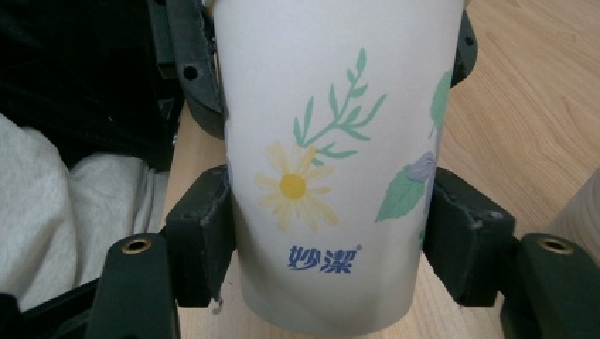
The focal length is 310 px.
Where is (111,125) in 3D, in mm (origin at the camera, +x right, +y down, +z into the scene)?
(-200, -47, 325)

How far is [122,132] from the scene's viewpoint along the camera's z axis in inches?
12.98

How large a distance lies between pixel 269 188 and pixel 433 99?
4.3 centimetres

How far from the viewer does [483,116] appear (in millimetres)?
259

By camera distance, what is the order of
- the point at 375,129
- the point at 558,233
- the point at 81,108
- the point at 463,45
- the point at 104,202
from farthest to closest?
the point at 81,108 → the point at 104,202 → the point at 558,233 → the point at 463,45 → the point at 375,129

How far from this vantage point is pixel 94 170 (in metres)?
0.284

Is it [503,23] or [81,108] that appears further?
[503,23]

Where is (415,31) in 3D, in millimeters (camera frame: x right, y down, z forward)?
(23, -28, 61)

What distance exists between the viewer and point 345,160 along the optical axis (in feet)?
0.223

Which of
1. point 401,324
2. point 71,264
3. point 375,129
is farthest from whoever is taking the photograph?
point 71,264

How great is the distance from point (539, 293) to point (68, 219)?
26.7 centimetres

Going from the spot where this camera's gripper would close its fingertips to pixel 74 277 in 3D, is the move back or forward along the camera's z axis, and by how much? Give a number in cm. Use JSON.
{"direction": "forward", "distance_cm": 9.3}

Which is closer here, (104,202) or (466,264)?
(466,264)

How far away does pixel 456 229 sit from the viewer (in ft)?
0.248

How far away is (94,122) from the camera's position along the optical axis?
31.3 centimetres

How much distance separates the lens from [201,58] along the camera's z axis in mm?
102

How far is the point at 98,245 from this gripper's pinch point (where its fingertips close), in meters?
0.200

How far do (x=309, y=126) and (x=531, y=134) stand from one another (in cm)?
24.7

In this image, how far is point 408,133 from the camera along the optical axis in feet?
0.225

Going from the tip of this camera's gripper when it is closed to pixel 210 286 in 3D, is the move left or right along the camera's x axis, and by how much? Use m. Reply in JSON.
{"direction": "left", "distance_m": 0.030}

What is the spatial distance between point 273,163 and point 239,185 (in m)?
0.014

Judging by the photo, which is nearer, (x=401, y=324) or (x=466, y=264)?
(x=466, y=264)

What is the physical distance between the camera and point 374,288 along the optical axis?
79mm

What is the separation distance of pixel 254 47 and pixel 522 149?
0.243 meters

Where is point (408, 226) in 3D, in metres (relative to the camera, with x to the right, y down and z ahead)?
(0.027, 0.015, 0.078)

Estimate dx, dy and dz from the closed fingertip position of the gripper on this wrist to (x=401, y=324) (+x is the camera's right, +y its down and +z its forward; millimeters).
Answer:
(49, 82, 63)

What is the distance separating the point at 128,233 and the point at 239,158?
0.208 metres
